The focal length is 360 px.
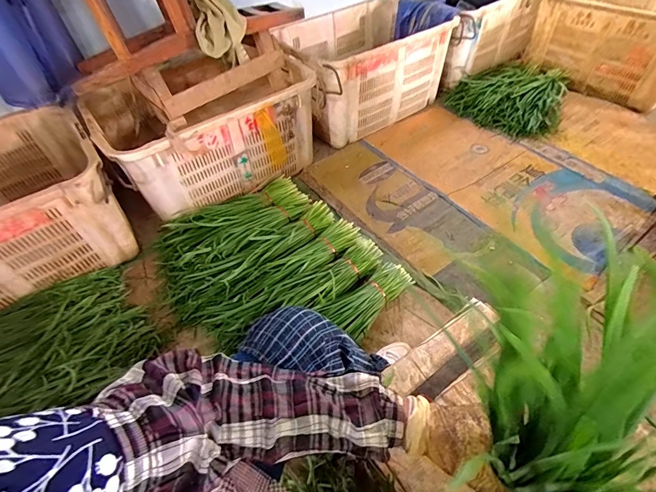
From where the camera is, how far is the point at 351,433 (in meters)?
0.326

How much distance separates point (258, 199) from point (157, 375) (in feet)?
2.990

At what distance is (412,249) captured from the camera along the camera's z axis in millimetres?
1104

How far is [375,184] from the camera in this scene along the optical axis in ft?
4.290

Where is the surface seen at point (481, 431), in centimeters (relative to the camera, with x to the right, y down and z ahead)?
(14.2, 17.1, 33.2)

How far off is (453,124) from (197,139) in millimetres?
1048

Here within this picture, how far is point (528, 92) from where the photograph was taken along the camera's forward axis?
55.56 inches

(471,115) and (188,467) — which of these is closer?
(188,467)

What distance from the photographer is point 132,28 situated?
109.5 cm

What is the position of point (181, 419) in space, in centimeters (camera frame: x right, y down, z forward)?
(-11.3, 13.3, 27.7)

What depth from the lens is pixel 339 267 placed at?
3.174 feet

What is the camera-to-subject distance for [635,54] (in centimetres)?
130.5

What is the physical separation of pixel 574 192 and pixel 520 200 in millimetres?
174

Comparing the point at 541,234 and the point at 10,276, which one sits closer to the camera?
the point at 10,276

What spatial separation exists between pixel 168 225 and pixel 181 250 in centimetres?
10.2

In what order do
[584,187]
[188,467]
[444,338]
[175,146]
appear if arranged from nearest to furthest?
1. [188,467]
2. [444,338]
3. [175,146]
4. [584,187]

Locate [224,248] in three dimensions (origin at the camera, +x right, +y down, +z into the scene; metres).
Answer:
(-0.298, 0.006, 1.038)

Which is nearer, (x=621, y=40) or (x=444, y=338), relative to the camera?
(x=444, y=338)

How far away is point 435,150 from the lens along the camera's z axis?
139.1 centimetres

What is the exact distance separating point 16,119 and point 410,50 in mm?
1229

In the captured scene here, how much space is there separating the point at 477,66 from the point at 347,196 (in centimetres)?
92.2

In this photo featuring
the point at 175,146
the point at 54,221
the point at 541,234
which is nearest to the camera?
the point at 54,221

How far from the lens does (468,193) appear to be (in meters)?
1.234
